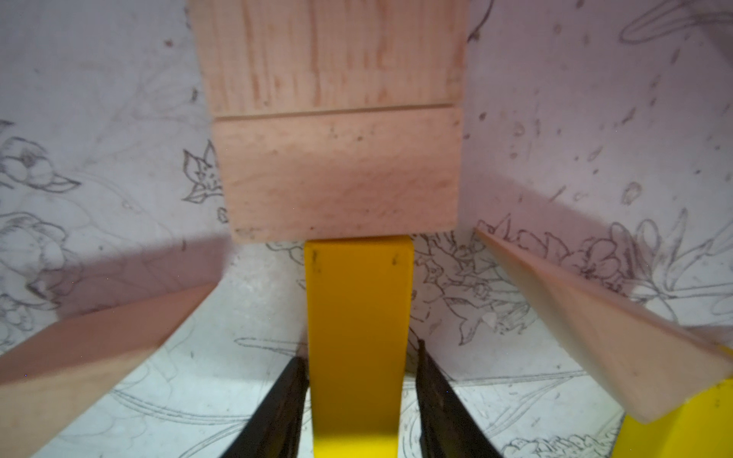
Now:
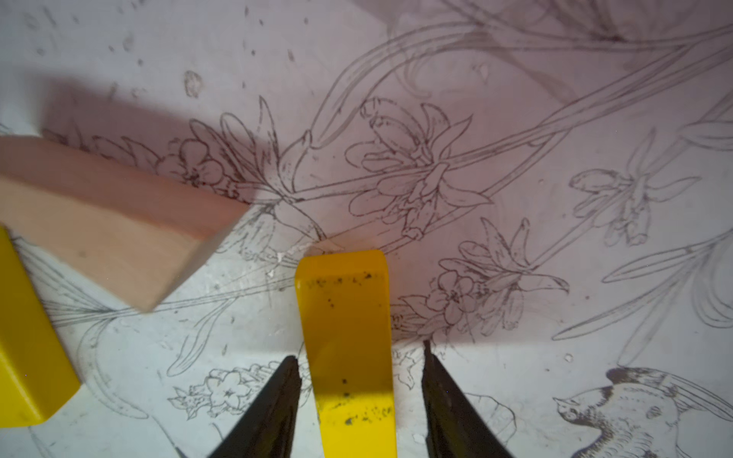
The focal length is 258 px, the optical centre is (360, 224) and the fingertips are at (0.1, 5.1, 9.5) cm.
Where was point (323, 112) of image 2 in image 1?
[731, 225]
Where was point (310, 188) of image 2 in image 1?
[686, 288]
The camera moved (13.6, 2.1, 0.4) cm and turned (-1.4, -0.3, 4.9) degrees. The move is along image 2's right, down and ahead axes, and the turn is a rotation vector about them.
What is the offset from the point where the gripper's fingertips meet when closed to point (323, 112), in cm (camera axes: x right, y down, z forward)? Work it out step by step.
Match in image 1: (731, 225)
Lens distortion: small
With the camera's turn undone = (731, 225) rotated by (1.4, 0.3, -4.9) degrees = (734, 187)
Disparity in x = 734 − 323 = 411 px
Pixels from centre = 734 − 360 = 374 px
Depth = (focal length × move right − pixels from centre × move ahead) ÷ disparity = (258 × 13.6 − 374 × 0.4) ÷ 411 = (3508.8 − 149.6) ÷ 411 = 3359.2 ÷ 411 = 8.2 cm
Right of the camera ≈ -1.2 cm
Down from the camera ≈ -3.3 cm
Offset = (right, down, depth) − fingertips = (-1.2, -3.3, 8.2) − (0.1, 5.1, 9.5) = (-1.3, -8.4, -1.3) cm
Would closing now pinch that exact spot? no
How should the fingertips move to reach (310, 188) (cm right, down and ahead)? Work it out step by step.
Match in image 1: (686, 288)
Lens distortion: small
With the camera's turn undone = (686, 288) rotated by (1.4, 0.3, -4.9) degrees = (692, 254)
Disparity in x = 692 − 310 = 382 px
Pixels from centre = 692 − 360 = 332 px
Depth = (focal length × move right − pixels from centre × move ahead) ÷ disparity = (258 × 13.6 − 332 × 0.4) ÷ 382 = (3508.8 − 132.8) ÷ 382 = 3376 ÷ 382 = 8.8 cm
Right of the camera = (x − centre x) × depth ÷ focal length = (310 − 360) × 8.8 ÷ 258 = -1.7 cm
Down from the camera = (y − centre y) × depth ÷ focal length = (188 − 224) × 8.8 ÷ 258 = -1.2 cm
Offset = (right, down, depth) − fingertips = (-1.7, -1.2, 8.8) − (0.1, 5.1, 9.5) = (-1.8, -6.3, -0.7) cm
Would closing now pinch that exact spot? no
